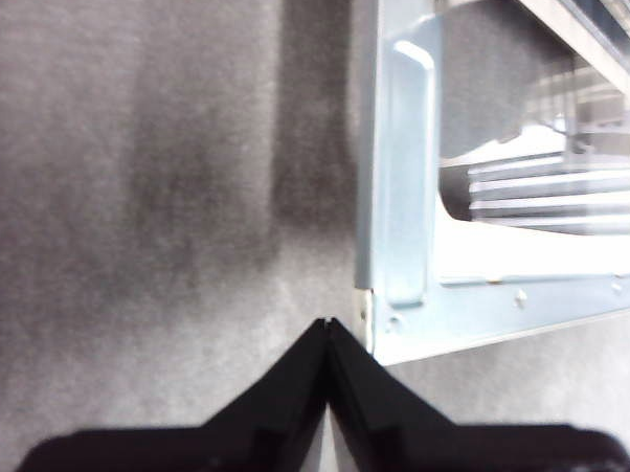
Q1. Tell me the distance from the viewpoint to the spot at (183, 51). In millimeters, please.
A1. The spot at (183, 51) sits 137 mm from the camera.

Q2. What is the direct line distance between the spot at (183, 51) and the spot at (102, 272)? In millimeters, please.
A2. The spot at (183, 51) and the spot at (102, 272) are 66 mm apart.

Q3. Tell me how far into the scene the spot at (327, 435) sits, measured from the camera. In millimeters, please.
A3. The distance between the lens and the spot at (327, 435) is 179 mm.

